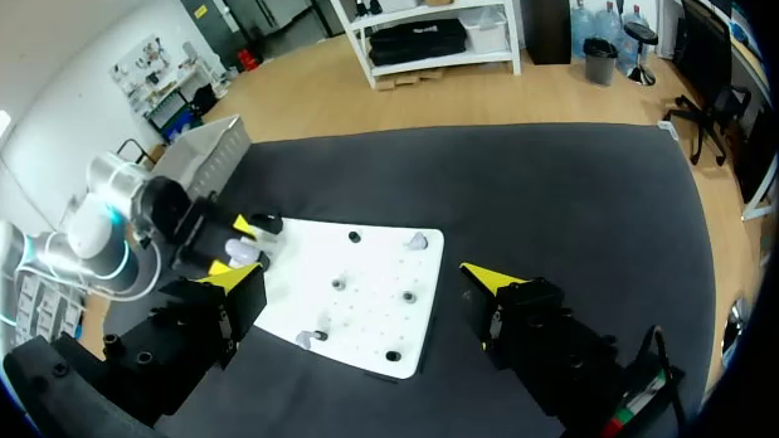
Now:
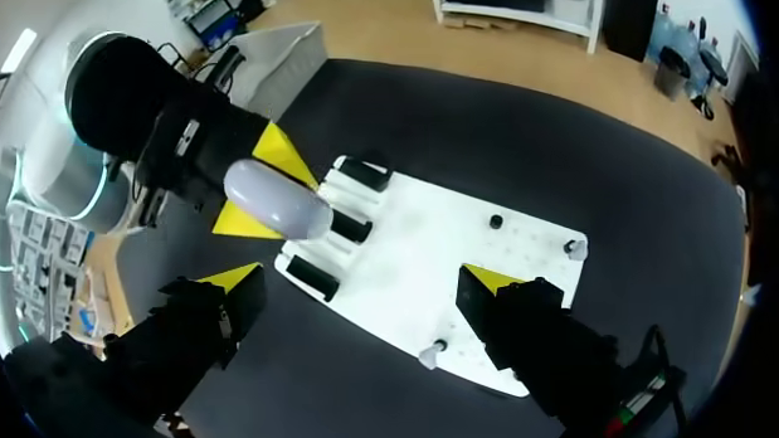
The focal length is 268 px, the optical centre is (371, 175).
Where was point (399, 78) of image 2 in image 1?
[297, 149]
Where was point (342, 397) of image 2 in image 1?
[266, 393]
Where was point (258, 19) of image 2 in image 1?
[211, 111]
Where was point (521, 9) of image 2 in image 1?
[444, 55]
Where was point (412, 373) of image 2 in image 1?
[309, 365]
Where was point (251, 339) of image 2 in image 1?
hidden
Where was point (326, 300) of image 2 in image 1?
hidden
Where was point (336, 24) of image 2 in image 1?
[280, 107]
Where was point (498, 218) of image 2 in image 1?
[354, 233]
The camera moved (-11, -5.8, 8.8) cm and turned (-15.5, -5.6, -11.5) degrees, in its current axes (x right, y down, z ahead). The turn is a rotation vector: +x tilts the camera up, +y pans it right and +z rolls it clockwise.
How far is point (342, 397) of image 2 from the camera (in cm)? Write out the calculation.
In image 1: (266, 393)
Lens distortion: too large to triangulate
Estimated depth ~ 19.1 cm
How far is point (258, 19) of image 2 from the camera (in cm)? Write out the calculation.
In image 1: (211, 111)
Lens distortion: too large to triangulate
Estimated depth ~ 323.2 cm
